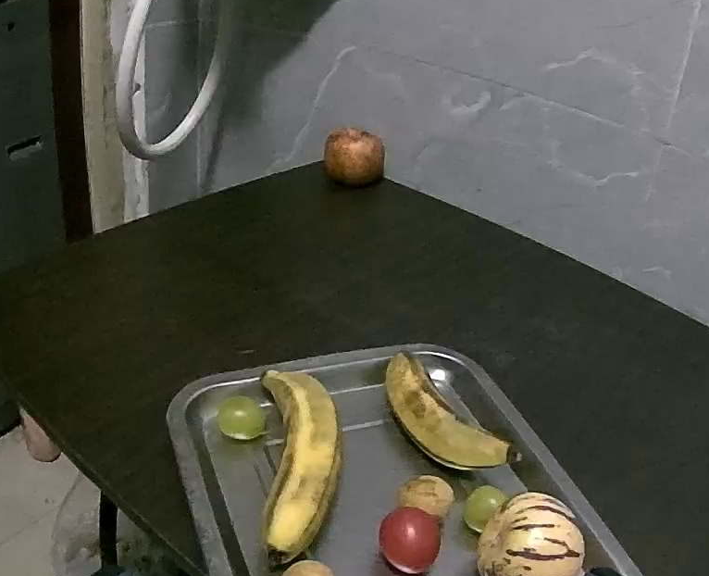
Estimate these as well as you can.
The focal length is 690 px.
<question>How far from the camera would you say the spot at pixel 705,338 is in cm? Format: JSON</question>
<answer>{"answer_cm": 55.7}</answer>
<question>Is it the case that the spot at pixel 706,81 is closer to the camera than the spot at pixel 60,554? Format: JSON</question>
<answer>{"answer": true}</answer>
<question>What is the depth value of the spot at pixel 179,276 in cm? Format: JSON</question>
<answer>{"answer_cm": 54.7}</answer>
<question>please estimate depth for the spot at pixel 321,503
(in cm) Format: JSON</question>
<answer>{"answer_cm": 32.6}</answer>
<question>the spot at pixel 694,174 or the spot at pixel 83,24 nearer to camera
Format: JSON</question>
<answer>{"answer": "spot at pixel 694,174"}</answer>
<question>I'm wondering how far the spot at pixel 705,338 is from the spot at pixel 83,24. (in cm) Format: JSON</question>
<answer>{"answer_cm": 80.2}</answer>
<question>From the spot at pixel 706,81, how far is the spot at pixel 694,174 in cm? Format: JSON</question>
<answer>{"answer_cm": 8.5}</answer>
